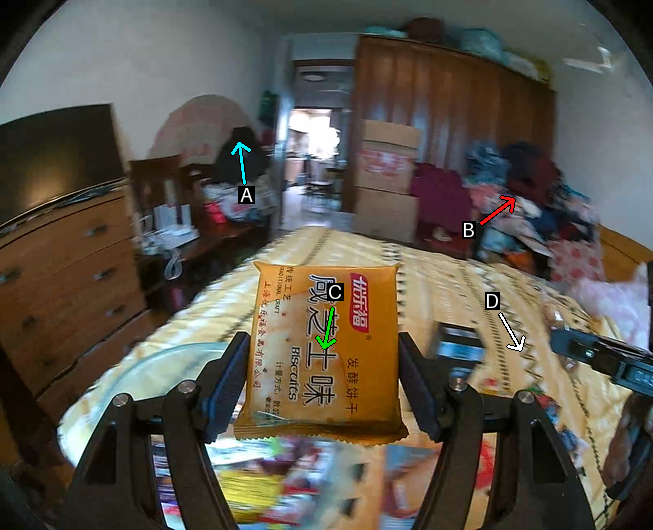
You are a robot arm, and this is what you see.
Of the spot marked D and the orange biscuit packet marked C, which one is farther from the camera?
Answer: The spot marked D
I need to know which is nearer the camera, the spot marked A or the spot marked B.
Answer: The spot marked B
